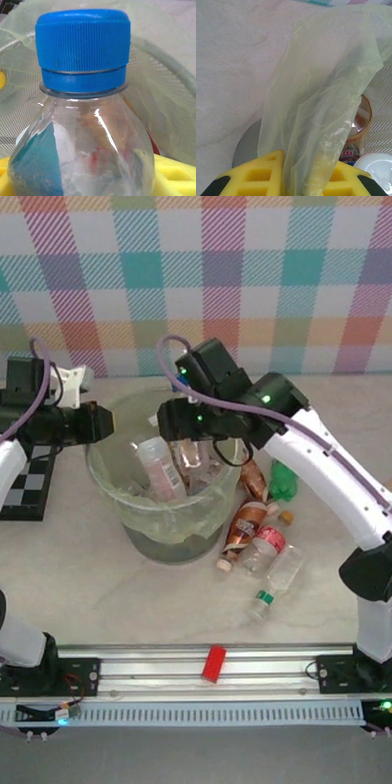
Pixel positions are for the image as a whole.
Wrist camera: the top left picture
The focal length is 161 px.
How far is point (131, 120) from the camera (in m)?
0.07
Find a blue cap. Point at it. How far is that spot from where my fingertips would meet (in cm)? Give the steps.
Where the fingertips would meet: pixel (82, 159), depth ≈ 9.3 cm
Blue cap: pixel (82, 49), depth ≈ 5.5 cm
Forward = object depth - fingertip depth = 5.5 - 9.3 = -3.8 cm
Right of the fingertips ≈ 0.0 cm
Down from the fingertips ≈ -5.2 cm
Straight-line distance = √(forward² + right² + down²) = √((-3.8)² + 0.0² + (-5.2)²) = 6.4 cm
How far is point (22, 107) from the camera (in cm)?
22.7
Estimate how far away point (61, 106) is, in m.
0.07
